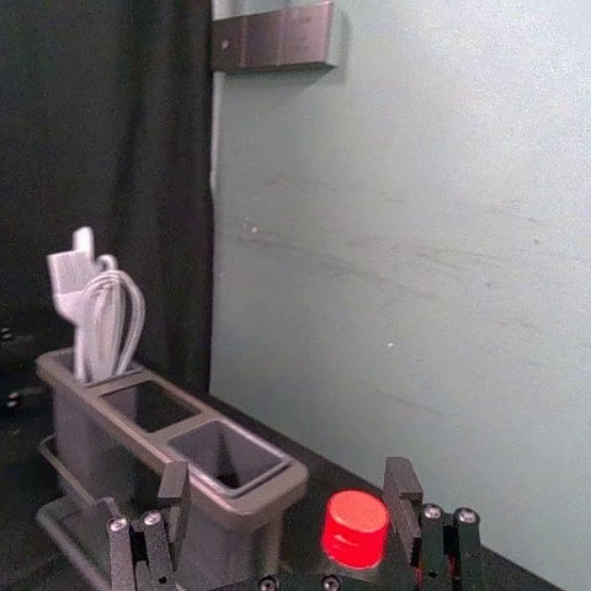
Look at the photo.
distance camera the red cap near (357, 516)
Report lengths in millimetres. Roughly 232 millimetres
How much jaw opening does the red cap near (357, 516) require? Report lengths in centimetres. Roughly 2.9 centimetres
